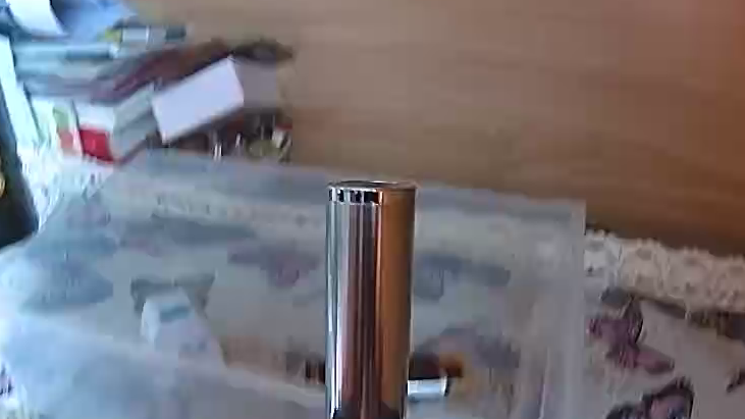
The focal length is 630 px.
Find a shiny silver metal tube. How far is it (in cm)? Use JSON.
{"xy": [371, 218], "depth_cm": 10.6}
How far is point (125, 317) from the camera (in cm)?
34.6
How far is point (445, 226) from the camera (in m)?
0.402
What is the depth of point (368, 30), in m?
0.422
